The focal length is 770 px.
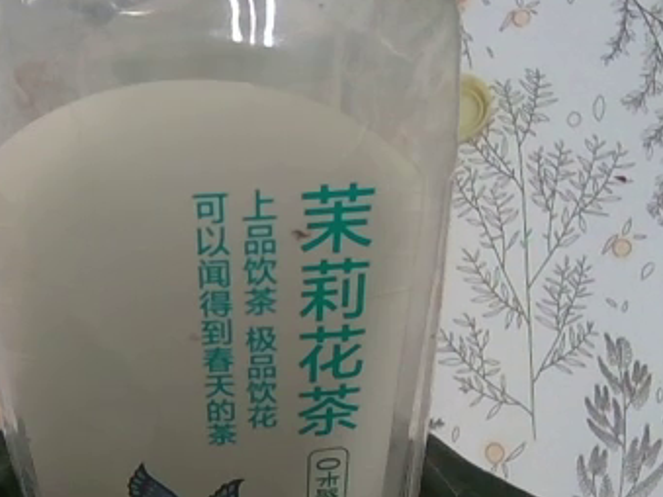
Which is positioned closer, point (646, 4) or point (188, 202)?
point (188, 202)

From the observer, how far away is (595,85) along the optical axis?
37.5cm

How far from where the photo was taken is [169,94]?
0.07 m

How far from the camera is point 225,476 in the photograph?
8.4 centimetres

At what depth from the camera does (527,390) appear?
1.184 feet

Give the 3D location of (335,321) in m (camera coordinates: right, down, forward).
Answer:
(0.000, 0.007, 0.077)

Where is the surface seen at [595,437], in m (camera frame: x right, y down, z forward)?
(0.115, 0.084, 0.351)

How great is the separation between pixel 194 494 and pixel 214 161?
0.04 metres

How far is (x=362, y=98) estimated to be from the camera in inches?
2.76

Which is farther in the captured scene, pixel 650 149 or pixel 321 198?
pixel 650 149

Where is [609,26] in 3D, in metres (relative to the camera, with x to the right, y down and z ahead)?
(0.124, -0.100, 0.378)

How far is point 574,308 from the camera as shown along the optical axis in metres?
0.36

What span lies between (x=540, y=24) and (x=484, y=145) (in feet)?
0.20

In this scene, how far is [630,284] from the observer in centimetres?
35.8

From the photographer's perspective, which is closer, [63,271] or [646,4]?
[63,271]

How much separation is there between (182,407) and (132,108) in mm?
32

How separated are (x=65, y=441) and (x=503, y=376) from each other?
305mm

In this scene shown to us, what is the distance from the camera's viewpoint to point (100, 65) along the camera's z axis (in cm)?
6.6

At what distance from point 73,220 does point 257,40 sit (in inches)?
0.90

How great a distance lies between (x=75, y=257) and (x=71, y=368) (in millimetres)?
13

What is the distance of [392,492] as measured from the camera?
0.09 m
